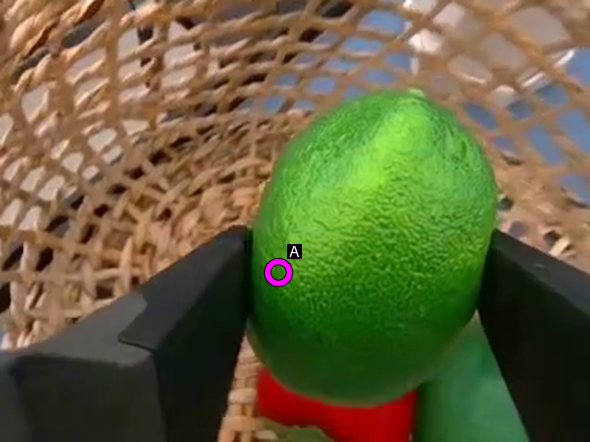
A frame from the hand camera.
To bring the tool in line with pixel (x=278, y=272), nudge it left.
